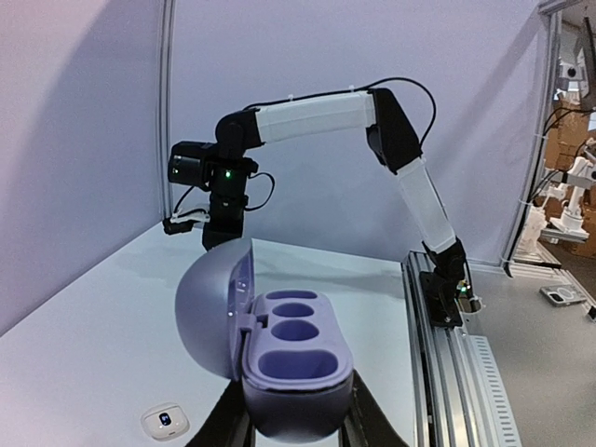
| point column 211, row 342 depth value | 7cm |
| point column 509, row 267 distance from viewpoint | 76cm |
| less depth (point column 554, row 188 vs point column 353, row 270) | Point column 353, row 270 |
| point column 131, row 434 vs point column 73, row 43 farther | Point column 73, row 43 |
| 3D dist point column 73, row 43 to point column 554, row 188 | 160cm |
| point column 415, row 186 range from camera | 50cm |
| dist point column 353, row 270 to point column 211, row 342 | 68cm |
